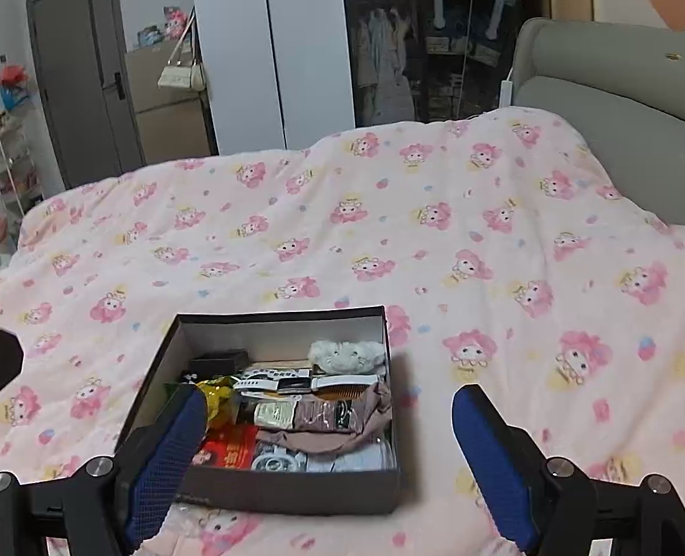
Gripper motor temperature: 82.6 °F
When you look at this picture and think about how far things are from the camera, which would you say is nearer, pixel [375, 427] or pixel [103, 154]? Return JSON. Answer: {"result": "pixel [375, 427]"}
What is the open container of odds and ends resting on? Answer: It is resting on a bed with a pink cartoon-patterned cover.
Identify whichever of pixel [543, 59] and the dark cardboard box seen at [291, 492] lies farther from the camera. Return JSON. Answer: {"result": "pixel [543, 59]"}
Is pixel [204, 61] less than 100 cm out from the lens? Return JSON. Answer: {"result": false}
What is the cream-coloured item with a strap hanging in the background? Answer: A handbag
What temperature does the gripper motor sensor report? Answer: 82.6 °F
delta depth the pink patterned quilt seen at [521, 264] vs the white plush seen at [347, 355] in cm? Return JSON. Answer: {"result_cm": 13.6}
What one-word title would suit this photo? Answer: Bedroom
